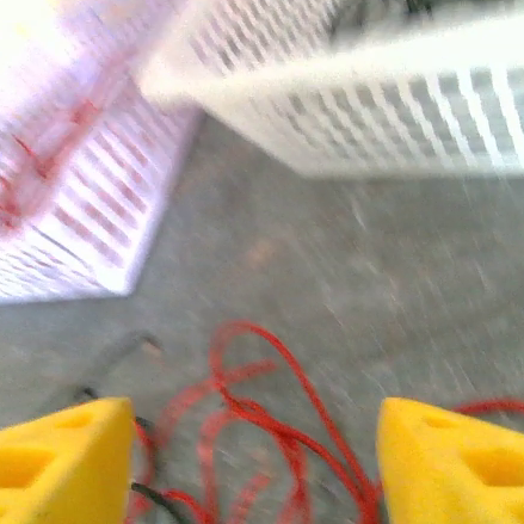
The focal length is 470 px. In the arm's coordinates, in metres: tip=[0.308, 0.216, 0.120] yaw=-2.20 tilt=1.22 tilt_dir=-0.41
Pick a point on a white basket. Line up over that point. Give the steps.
White basket: pixel (519, 87)
Spot straight below the gripper: (412, 512)
Error right in the picture ≈ 0.079 m
Error up in the picture ≈ 0.098 m
Picture right, in the arm's axes = (cos(yaw), sin(yaw)) = (cos(-2.20), sin(-2.20)) = (-0.589, -0.808)
Picture up, in the arm's axes = (-sin(yaw), cos(yaw)) = (0.808, -0.589)
Move = error right * picture right + error up * picture up = 0.079 * (-0.589, -0.808) + 0.098 * (0.808, -0.589) = (0.033, -0.122) m
New position = tip + move = (0.308, 0.216) + (0.033, -0.122) = (0.341, 0.094) m
Length of the move = sqrt(0.033^2 + (-0.122)^2) = 0.126 m
Lined up before moving (within 0.02 m)? 0.126 >= 0.02, so no
